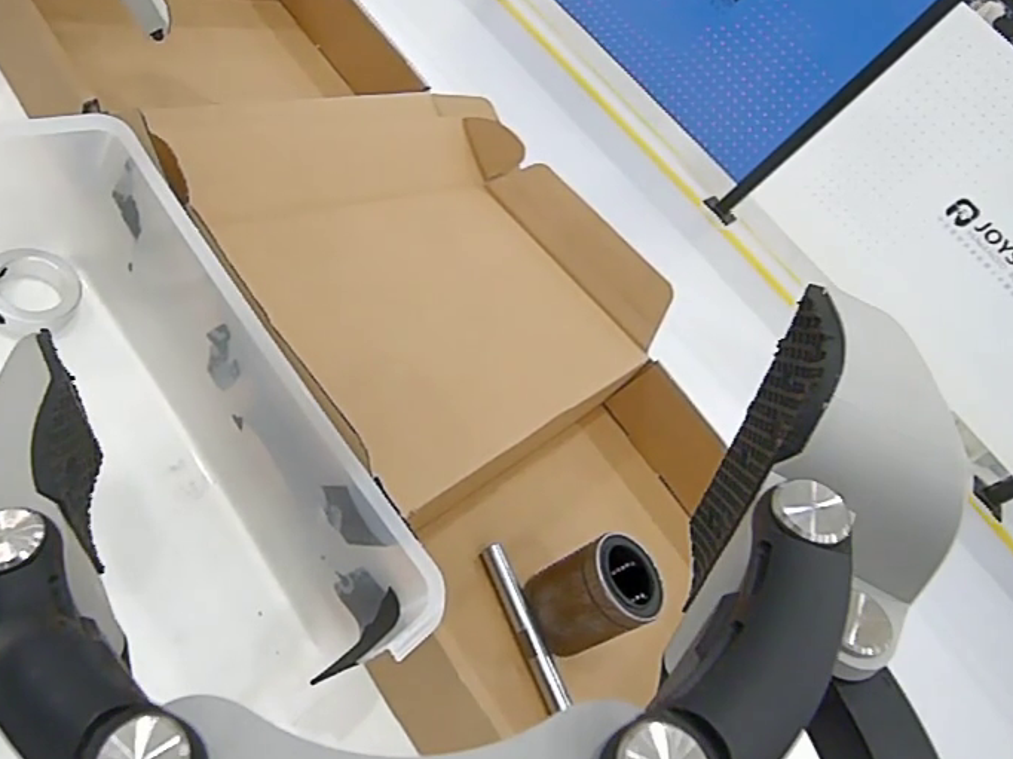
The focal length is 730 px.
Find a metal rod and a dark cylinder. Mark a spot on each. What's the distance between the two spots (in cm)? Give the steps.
Metal rod: pixel (496, 563), depth ≈ 43.2 cm
Dark cylinder: pixel (608, 590), depth ≈ 38.4 cm
Difference across the image ≈ 5.6 cm
Depth difference = 43.2 − 38.4 = 4.8 cm
Straight-line distance = √(difference across the image² + depth difference²) = √(5.6² + 4.8²) = 7.4 cm
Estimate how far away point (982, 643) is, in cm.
183.0
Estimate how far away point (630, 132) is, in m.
2.779
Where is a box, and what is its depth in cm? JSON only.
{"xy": [265, 34], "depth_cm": 68.0}
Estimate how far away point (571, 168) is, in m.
2.347
